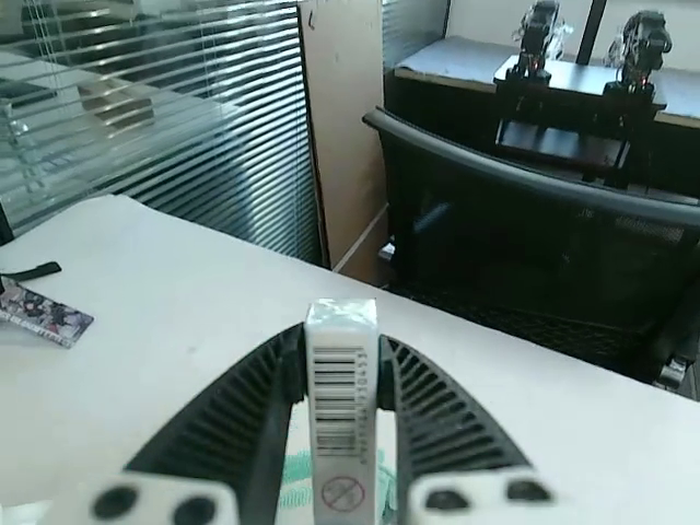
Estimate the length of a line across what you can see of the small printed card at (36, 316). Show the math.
Real span ≈ 4.5 cm
Endpoints: (30, 331), (46, 297)
Span in pixels = √((46 − 30)² + (331 − 297)²) = 38 px
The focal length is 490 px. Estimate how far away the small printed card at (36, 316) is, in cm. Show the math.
Depth = focal length × real span / span in pixels = 490 × 4.5 / 38 = 58.0 cm
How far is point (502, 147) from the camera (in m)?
1.275
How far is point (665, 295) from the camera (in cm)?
61.1
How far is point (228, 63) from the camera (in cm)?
105.0
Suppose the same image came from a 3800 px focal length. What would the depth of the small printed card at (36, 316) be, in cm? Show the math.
Depth = focal length × real span / span in pixels = 3800 × 4.5 / 38 = 450.0 cm
